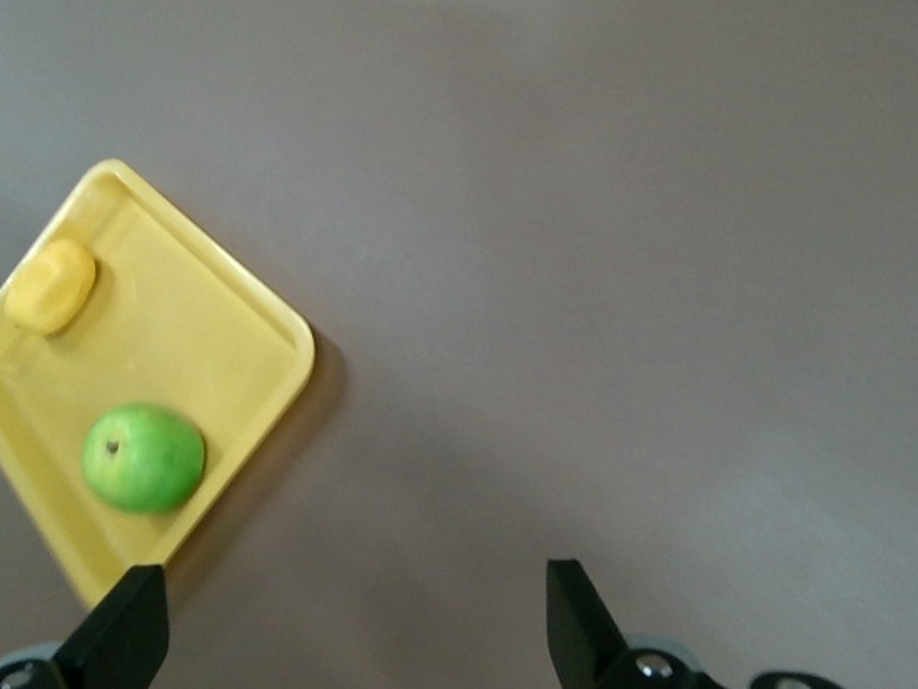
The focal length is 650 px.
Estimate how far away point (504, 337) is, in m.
0.430
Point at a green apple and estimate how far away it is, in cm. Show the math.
Position in the image: (146, 452)
Endpoints: (82, 457), (204, 457)
Size in pixels = 204 − 82 = 122 px
True size ≈ 8.4 cm
Distance = focal length × true size / size in pixels = 650 × 8.4 / 122 = 44.8 cm
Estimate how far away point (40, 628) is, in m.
0.519
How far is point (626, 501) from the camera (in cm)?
37.3
